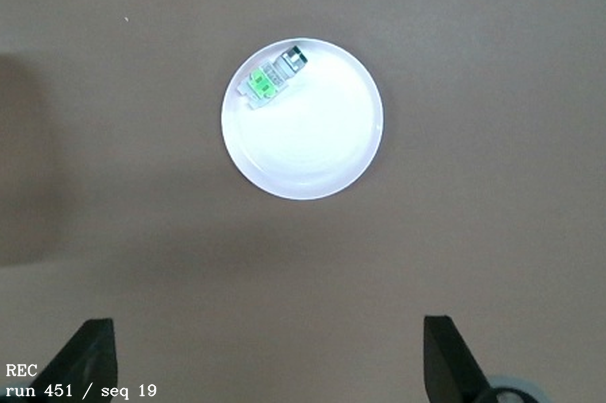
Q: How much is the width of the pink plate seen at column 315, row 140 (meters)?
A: 0.188 metres
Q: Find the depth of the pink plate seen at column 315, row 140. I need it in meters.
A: 0.612 metres
